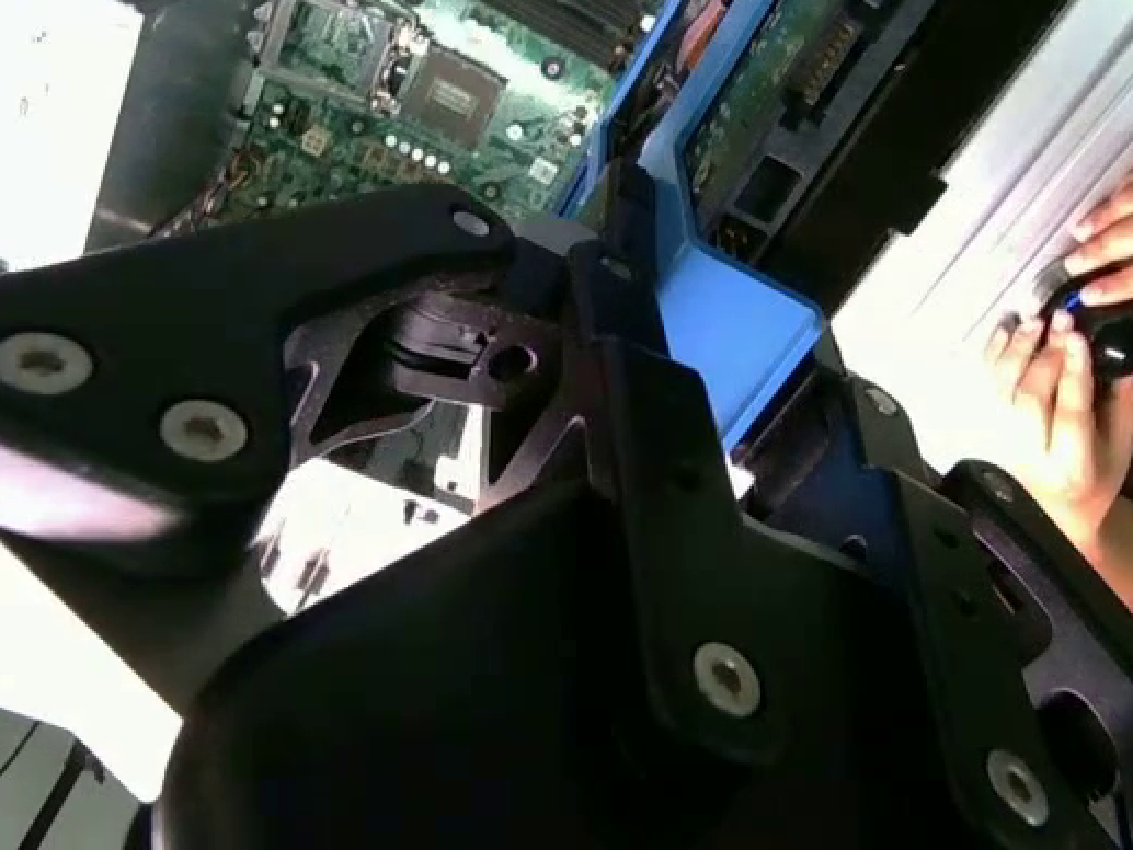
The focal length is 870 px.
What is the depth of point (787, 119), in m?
0.127
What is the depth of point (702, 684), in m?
0.065
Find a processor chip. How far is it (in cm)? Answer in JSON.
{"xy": [454, 95], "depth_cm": 43.6}
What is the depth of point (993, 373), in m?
0.524
